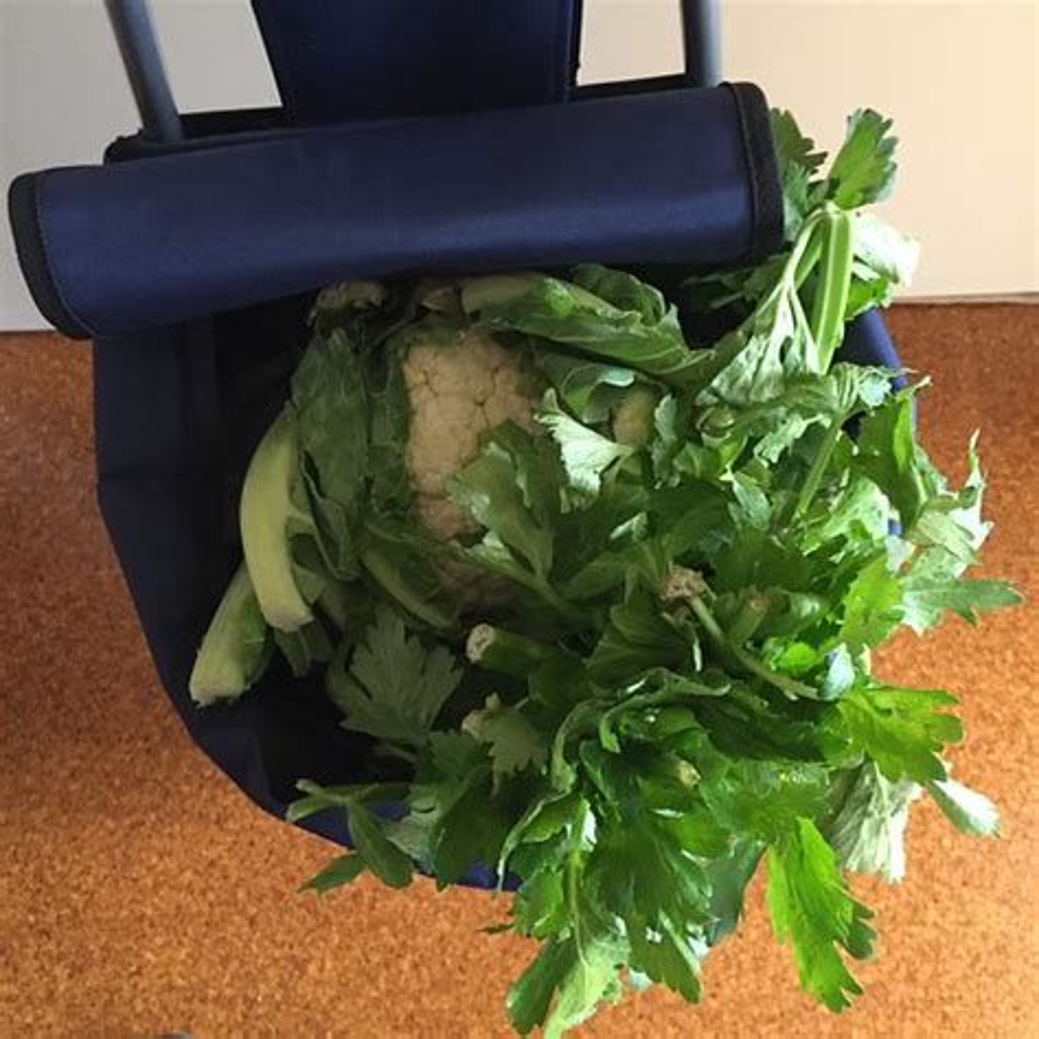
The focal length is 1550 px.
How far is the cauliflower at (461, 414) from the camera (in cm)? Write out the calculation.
Edge pixels: (462, 332), (466, 533)
Real span ≈ 10.9 cm
Span in the image = √((466 − 462)² + (533 − 332)²) = 201 px
Depth = focal length × real span / span in the image = 1550 × 10.9 / 201 = 84.1 cm
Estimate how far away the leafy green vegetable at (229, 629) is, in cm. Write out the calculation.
Edge pixels: (249, 577), (192, 699)
Real span ≈ 7.1 cm
Span in the image = √((249 − 192)² + (699 − 577)²) = 135 px
Depth = focal length × real span / span in the image = 1550 × 7.1 / 135 = 81.5 cm
